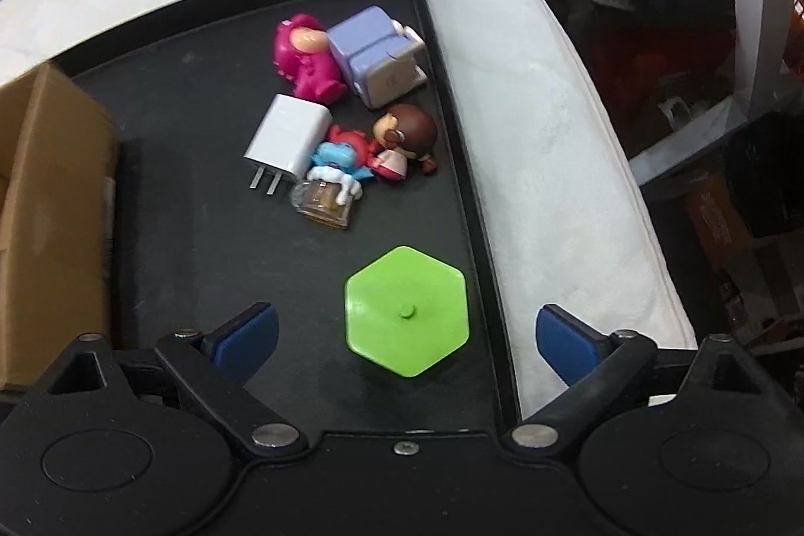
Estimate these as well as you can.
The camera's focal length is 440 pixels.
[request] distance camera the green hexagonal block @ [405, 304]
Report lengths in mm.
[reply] 175
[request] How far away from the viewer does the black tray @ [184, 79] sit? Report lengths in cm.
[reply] 29.2
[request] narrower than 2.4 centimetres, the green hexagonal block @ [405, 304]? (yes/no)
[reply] no
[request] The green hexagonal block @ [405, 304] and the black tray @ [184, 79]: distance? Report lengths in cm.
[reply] 24.2
